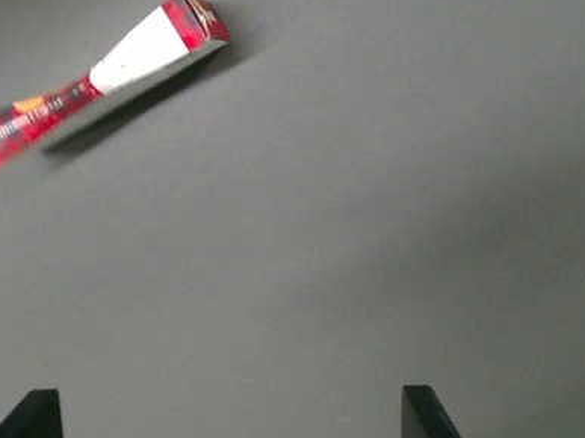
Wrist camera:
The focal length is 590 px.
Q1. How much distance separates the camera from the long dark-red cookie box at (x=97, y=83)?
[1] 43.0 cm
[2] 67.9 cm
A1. 1

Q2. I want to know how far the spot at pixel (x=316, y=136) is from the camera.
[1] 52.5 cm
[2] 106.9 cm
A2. 1

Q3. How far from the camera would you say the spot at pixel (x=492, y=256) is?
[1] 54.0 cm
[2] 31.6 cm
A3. 1

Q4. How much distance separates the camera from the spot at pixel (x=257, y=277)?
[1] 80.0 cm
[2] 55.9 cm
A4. 2

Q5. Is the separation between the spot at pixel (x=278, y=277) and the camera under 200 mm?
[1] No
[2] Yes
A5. 1

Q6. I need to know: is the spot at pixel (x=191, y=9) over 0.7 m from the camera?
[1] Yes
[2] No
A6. 2

